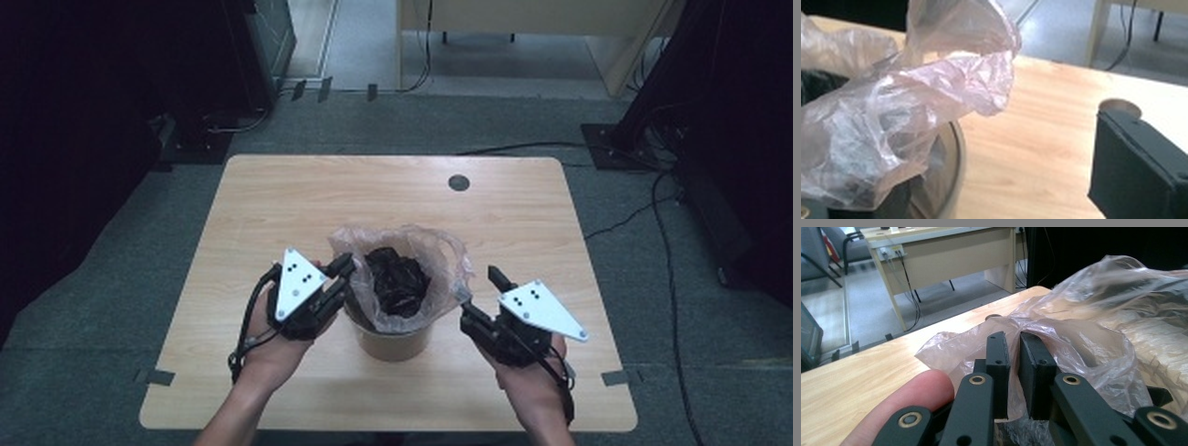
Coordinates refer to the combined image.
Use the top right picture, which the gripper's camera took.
* **the surface at x=1121, y=49 depth estimate:** 195.9 cm.
* **the surface at x=1037, y=165 or the surface at x=824, y=167 farther away:** The surface at x=1037, y=165.
* **viewer distance to the surface at x=1043, y=177:** 39.9 cm.
* **depth at the surface at x=811, y=202:** 6.7 cm.
* **lens-to-surface at x=876, y=118 distance:** 8.9 cm.
